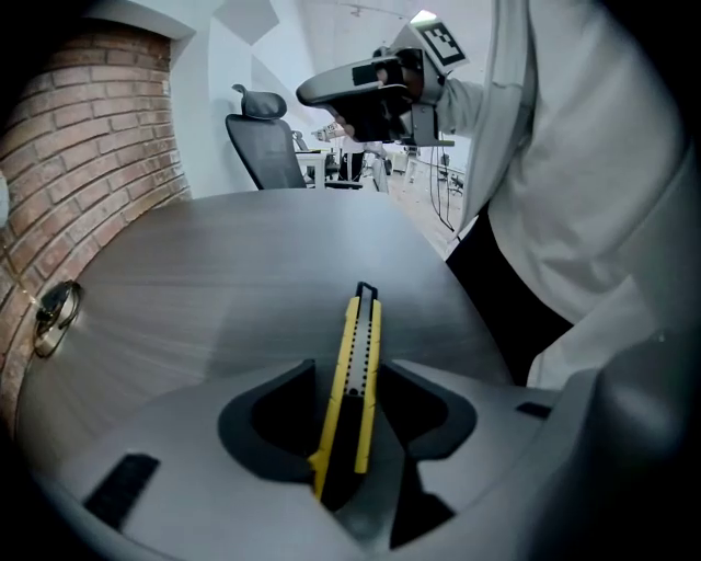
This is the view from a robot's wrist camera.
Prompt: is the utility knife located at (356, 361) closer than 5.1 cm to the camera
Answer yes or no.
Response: no

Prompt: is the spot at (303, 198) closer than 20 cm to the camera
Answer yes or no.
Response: no

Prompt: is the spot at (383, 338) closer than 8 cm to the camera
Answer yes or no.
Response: no

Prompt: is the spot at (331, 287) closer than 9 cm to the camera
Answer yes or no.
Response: no

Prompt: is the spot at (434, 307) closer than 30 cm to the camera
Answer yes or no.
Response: yes

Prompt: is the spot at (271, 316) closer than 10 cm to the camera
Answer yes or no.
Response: no

